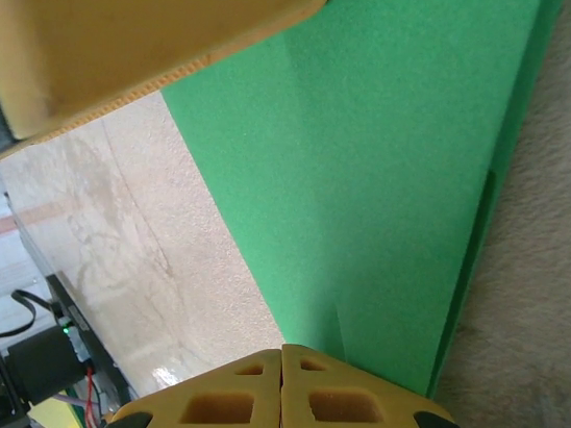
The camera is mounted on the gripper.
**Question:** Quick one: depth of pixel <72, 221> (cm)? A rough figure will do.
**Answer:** About 28 cm.

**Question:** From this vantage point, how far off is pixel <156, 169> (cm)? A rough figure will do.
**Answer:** Depth: 14 cm.

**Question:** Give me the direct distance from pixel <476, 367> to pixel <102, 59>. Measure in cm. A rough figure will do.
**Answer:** Around 7 cm.

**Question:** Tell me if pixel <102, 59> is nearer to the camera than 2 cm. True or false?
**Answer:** False

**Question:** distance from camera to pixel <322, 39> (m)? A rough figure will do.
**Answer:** Looks like 0.06 m.

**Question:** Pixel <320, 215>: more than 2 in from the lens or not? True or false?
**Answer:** True

